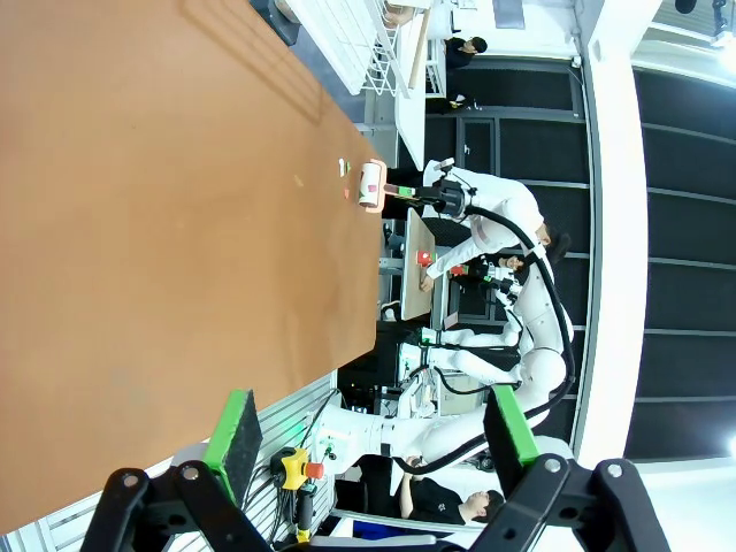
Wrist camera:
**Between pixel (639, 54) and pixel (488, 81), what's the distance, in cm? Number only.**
146

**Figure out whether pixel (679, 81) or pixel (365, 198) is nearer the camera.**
pixel (365, 198)

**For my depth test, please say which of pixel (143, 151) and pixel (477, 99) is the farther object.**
pixel (477, 99)

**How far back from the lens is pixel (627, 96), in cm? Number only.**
272

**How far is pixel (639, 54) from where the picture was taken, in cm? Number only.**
271

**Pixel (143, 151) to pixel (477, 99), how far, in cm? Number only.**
346

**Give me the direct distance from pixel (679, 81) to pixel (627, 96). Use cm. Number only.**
70

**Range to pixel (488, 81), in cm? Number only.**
325

